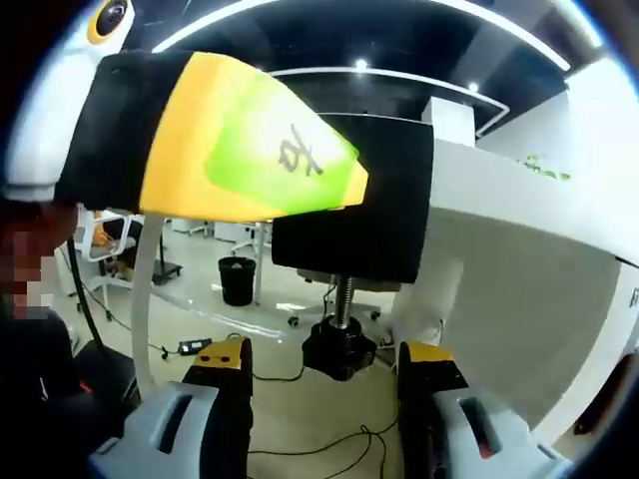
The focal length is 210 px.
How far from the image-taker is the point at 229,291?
1263 millimetres

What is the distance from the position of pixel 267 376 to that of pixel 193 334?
1.591 ft

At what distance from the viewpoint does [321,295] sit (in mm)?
1619

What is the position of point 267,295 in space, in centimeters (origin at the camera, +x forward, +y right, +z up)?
(149.7, -46.3, -41.9)

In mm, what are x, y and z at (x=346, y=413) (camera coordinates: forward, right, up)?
(575, 66, -635)

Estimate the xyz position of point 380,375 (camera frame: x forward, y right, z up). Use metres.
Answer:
(0.791, 0.235, -0.615)

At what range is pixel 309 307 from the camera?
4.593 feet

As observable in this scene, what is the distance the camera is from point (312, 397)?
64.7cm

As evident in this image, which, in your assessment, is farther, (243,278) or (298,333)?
(243,278)

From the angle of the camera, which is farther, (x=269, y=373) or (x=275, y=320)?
(x=275, y=320)

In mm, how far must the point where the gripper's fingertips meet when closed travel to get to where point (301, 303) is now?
1396

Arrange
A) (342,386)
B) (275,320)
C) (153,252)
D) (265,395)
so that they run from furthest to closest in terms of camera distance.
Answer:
1. (275,320)
2. (342,386)
3. (265,395)
4. (153,252)

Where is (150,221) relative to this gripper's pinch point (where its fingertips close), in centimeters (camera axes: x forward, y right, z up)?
(27.6, -47.8, 10.5)

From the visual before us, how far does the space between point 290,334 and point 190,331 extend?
1.858 ft

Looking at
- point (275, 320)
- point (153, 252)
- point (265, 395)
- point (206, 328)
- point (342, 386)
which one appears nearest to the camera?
point (153, 252)

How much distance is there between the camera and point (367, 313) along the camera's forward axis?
136.9 centimetres

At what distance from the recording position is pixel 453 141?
2.443 metres

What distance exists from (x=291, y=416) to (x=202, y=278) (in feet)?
4.715

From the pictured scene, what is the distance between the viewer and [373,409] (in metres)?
0.594

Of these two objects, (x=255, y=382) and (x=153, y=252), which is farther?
(x=255, y=382)

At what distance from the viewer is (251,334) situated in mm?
996

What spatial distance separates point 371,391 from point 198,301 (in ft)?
3.932

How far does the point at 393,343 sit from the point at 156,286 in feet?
5.696

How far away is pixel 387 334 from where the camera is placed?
111.7cm

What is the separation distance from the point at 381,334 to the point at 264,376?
705 mm

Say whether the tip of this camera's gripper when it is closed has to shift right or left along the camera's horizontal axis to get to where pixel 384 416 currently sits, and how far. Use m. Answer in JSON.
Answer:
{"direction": "right", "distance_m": 0.196}

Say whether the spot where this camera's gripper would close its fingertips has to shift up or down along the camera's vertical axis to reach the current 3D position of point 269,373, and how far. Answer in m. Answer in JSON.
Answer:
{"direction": "down", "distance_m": 0.517}
